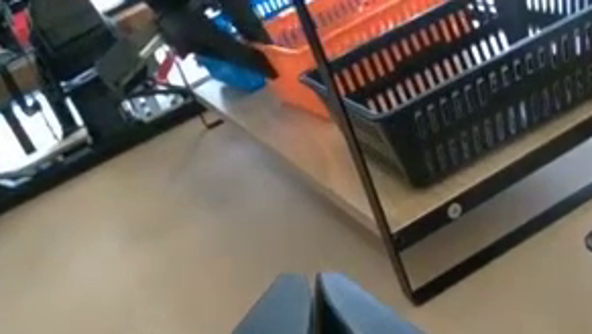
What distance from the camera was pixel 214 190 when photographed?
0.542 m

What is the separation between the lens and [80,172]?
2.389 feet

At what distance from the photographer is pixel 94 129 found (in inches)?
28.29

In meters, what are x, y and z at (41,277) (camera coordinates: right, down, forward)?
(-0.207, 0.090, 0.525)

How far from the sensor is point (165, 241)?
49.6 centimetres

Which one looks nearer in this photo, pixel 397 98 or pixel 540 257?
pixel 540 257

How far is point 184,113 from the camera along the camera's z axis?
747 millimetres

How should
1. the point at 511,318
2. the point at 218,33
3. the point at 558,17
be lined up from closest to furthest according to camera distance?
the point at 511,318
the point at 558,17
the point at 218,33

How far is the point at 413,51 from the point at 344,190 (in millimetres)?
126

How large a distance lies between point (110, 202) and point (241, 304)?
0.901ft

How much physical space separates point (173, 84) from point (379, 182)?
411 millimetres

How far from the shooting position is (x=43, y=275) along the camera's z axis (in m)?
0.529

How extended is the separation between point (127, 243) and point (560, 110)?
332 millimetres

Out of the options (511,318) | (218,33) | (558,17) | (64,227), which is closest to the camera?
(511,318)

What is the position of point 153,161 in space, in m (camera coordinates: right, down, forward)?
(-0.146, -0.005, 0.672)

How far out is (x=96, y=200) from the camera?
635 mm

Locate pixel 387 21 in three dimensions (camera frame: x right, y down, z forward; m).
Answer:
(0.061, -0.098, 0.459)

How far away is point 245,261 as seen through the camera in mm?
423

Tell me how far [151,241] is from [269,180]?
10.3cm

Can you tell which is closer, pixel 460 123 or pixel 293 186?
pixel 460 123

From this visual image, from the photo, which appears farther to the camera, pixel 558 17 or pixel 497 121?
pixel 558 17

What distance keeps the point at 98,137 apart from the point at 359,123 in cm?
45.3

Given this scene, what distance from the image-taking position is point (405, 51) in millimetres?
437
